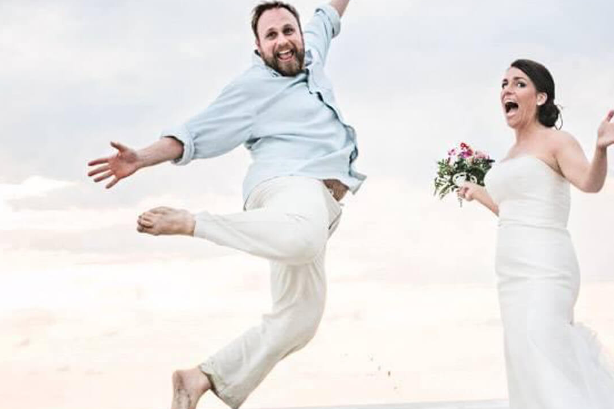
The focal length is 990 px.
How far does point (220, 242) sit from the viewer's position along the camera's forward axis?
531cm

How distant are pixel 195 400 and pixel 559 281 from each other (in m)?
2.35

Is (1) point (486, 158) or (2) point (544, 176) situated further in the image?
(1) point (486, 158)

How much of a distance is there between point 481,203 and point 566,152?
2.89 feet

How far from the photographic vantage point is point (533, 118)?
6.38 m

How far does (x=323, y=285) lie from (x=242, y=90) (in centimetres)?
122

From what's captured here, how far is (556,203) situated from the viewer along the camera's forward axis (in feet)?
20.4

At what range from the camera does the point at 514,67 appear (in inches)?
252

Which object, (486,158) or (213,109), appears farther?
(486,158)

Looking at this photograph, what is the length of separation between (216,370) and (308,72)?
6.14ft

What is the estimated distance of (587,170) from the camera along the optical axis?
5.82m

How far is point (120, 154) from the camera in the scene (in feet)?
17.3

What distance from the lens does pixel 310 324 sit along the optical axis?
5746mm

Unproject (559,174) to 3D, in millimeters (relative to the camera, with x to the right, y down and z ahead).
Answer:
(1595, -190, 6181)

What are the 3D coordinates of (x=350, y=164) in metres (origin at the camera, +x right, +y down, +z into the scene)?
(0.26, -0.24, 5.99)

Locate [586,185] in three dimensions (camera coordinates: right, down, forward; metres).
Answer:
(1.67, -0.12, 5.82)

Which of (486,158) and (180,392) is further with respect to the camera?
(486,158)

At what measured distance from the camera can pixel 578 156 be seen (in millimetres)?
5986

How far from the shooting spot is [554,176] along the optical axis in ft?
20.2

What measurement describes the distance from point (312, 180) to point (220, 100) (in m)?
0.70

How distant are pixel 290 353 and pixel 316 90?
1574mm
